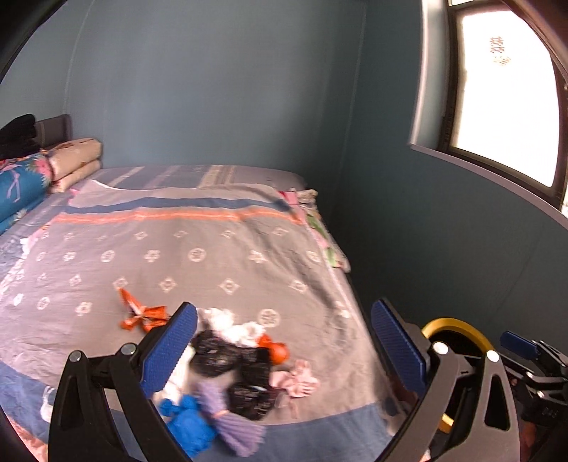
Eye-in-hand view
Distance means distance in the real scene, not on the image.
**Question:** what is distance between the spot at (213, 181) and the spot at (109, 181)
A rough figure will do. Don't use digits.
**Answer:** seventy-six centimetres

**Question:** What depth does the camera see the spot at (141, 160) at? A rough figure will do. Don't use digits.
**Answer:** one hundred forty-three centimetres

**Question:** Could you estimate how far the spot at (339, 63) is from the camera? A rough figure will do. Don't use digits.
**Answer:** one hundred nineteen centimetres

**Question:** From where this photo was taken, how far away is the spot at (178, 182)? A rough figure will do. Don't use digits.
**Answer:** one hundred thirteen centimetres

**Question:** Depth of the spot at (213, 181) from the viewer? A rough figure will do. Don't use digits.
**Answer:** one hundred nineteen centimetres

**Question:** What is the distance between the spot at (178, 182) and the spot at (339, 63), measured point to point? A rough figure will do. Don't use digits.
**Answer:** one hundred forty-one centimetres

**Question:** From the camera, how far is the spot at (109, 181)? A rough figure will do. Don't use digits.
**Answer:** one hundred seven centimetres

